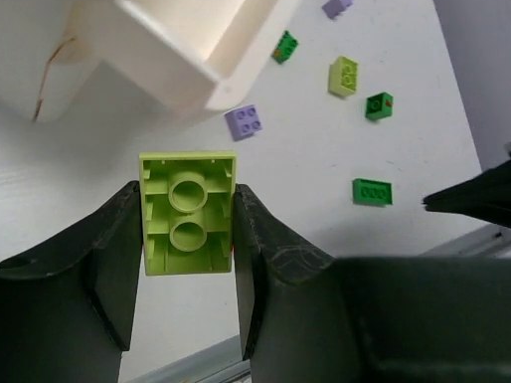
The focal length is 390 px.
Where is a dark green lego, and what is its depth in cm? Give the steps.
Location: (380, 104)
Edge pixels: (379, 94), (379, 118)
Span in the image = 118 − 94 = 24 px
Physical span ≈ 3.6 cm
Depth = focal length × physical span ÷ span in the image = 390 × 3.6 ÷ 24 = 58.5 cm
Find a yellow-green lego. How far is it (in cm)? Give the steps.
Location: (344, 70)
Edge pixels: (341, 97), (344, 57)
Span in the image = √((344 − 341)² + (97 − 57)²) = 40 px
Physical span ≈ 5.6 cm
Depth = focal length × physical span ÷ span in the image = 390 × 5.6 ÷ 40 = 54.6 cm
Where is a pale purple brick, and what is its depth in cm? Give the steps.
Location: (243, 119)
Edge pixels: (228, 127), (257, 117)
Span in the image = √((257 − 228)² + (127 − 117)²) = 31 px
Physical span ≈ 3.6 cm
Depth = focal length × physical span ÷ span in the image = 390 × 3.6 ÷ 31 = 45.3 cm
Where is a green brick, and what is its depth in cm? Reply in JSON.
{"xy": [187, 188], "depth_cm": 14.0}
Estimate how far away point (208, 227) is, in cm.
13.9
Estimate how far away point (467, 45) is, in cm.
72.9
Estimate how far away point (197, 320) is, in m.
0.40
